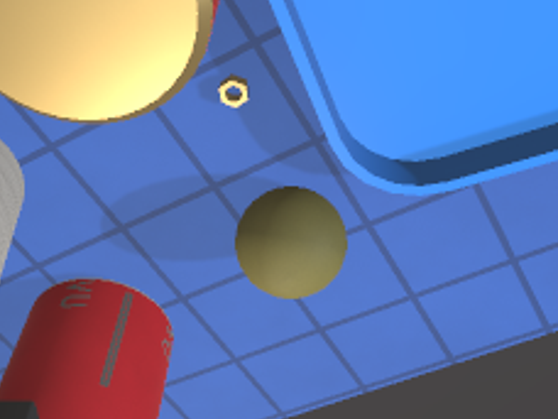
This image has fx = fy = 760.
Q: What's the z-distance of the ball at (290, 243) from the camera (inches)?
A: 10.6 in.
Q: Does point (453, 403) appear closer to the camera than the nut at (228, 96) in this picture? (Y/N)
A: N.
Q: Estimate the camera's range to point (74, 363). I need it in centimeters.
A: 29.1 cm.
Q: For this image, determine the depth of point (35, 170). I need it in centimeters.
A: 30.0 cm.
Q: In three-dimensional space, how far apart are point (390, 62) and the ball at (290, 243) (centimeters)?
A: 7.2 cm.
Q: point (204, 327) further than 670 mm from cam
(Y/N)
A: N.
